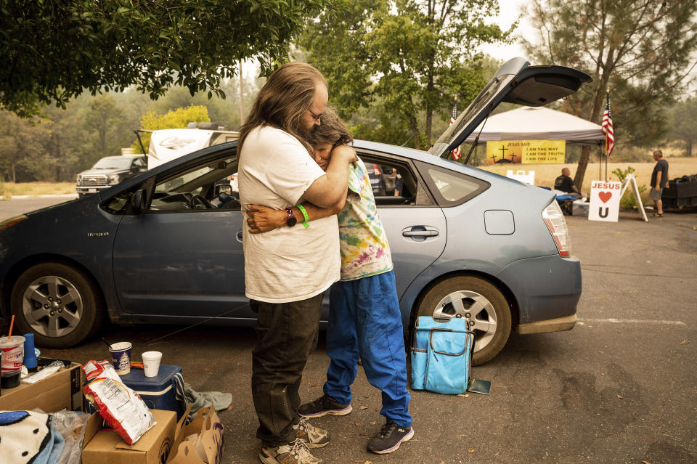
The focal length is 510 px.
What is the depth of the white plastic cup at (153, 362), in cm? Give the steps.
Edge pixels: (152, 350), (152, 377)
True span ≈ 13.7 cm
Apparent span = 377 − 350 = 27 px
Distance from the camera = focal length × true span / apparent span = 510 × 13.7 / 27 = 258.8 cm
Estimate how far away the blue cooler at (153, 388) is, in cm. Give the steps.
Edge pixels: (120, 377), (183, 377)
True span ≈ 32.4 cm
Apparent span = 183 − 120 = 63 px
Distance from the camera = focal length × true span / apparent span = 510 × 32.4 / 63 = 262.3 cm
